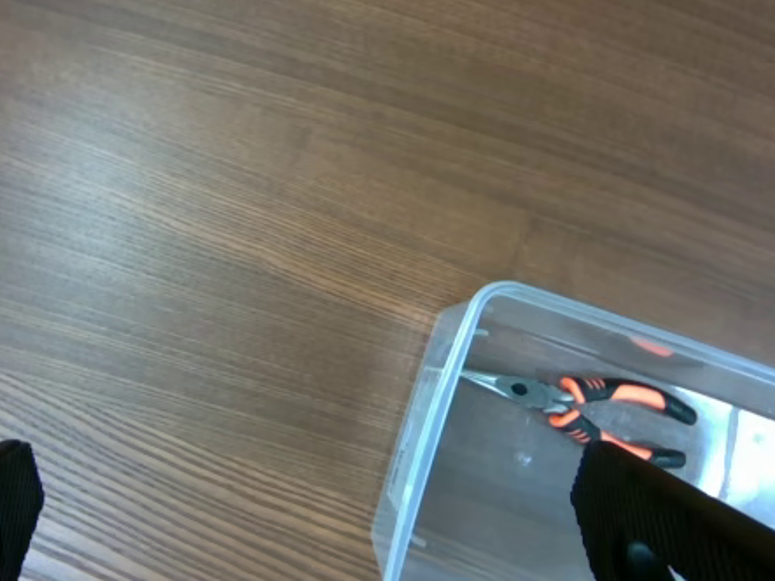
Robot, how far forward along the approach axis is the pliers from your fingertips (cm)?
~23.1 cm

What lateral correction lines the TCP up with the pliers (cm)?
15.1 cm to the right

